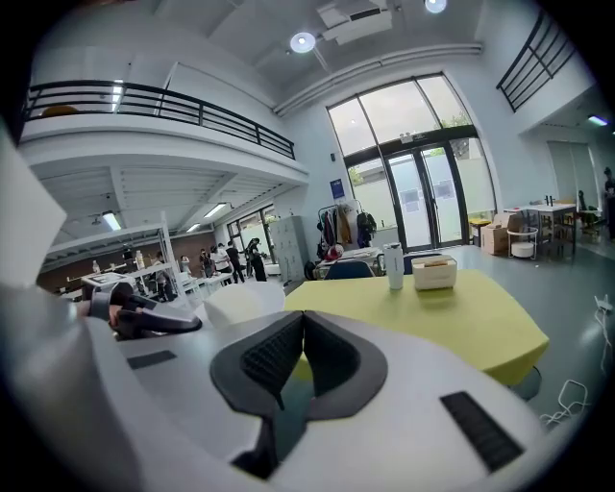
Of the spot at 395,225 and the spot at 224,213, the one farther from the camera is the spot at 224,213.
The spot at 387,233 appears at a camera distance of 2.88 m.
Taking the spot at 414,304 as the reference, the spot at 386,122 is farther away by 2.23 m.
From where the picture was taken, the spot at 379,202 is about 3.32 m away.
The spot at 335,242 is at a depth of 3.27 m.
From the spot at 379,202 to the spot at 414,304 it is 3.36 m.
